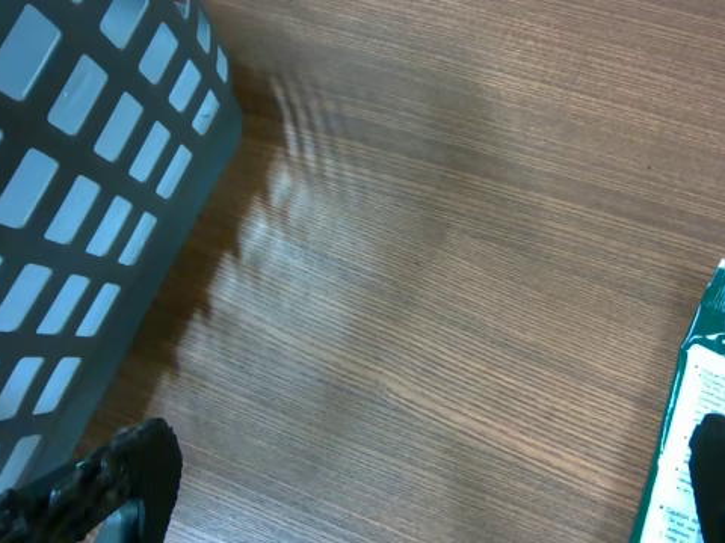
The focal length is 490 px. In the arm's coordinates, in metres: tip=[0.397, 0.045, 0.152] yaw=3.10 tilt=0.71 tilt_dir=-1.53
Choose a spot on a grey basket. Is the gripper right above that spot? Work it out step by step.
Grey basket: at (97, 112)
Going straight down, the gripper lands at: (455, 416)
Error right in the image: about -0.131 m
Error up in the image: about 0.111 m
Image right, in the arm's axes = (cos(yaw), sin(yaw)) = (cos(3.10), sin(3.10)) = (-0.999, 0.042)
Image up, in the arm's axes = (-sin(yaw), cos(yaw)) = (-0.042, -0.999)
Move = error right * image right + error up * image up = -0.131 * (-0.999, 0.042) + 0.111 * (-0.042, -0.999) = (0.126, -0.116) m
Goal = tip + move = (0.397, 0.045) + (0.126, -0.116) = (0.523, -0.071) m
Distance to move = sqrt(0.126^2 + (-0.116)^2) = 0.171 m
Lined up (within 0.02 m)? 0.171 >= 0.02, so no
